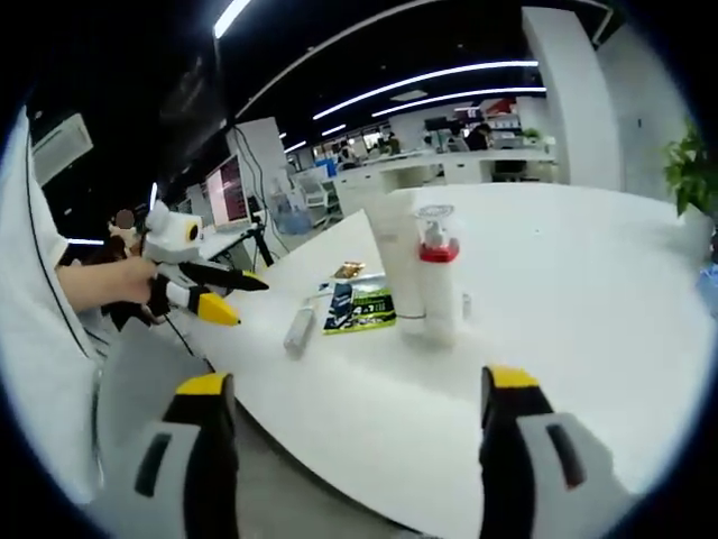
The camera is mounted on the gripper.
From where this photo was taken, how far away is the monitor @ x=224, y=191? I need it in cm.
70.2 centimeters
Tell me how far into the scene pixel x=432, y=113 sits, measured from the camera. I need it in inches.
179.0 inches
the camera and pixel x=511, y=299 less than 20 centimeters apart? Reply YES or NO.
NO
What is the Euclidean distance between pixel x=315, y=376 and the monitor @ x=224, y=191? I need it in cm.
71.6 centimeters
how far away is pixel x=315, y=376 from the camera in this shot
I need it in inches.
11.1 inches
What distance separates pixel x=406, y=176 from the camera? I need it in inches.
118.1 inches
